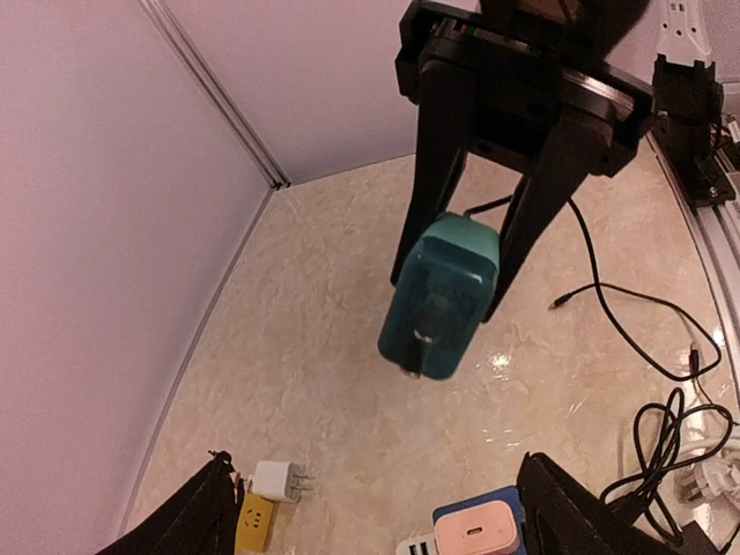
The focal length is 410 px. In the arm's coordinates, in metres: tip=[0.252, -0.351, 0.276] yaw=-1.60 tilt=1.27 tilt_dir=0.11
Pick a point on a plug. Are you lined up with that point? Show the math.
Plug: at (275, 480)
Spot straight below the gripper: (481, 536)
Offset right in the picture ≈ -0.217 m
Offset up in the picture ≈ 0.091 m
Picture right, in the arm's axes = (cos(yaw), sin(yaw)) = (cos(-1.60), sin(-1.60)) = (-0.029, -1.000)
Picture up, in the arm's axes = (-sin(yaw), cos(yaw)) = (1.000, -0.029)
Move = offset right × picture right + offset up × picture up = -0.217 × (-0.029, -1.000) + 0.091 × (1.000, -0.029) = (0.097, 0.214) m
New position = tip + move = (0.252, -0.351) + (0.097, 0.214) = (0.349, -0.137) m
Distance to move = √(0.097² + 0.214²) = 0.235 m
Lined up (within 0.02 m)? 0.235 ≥ 0.02, so no
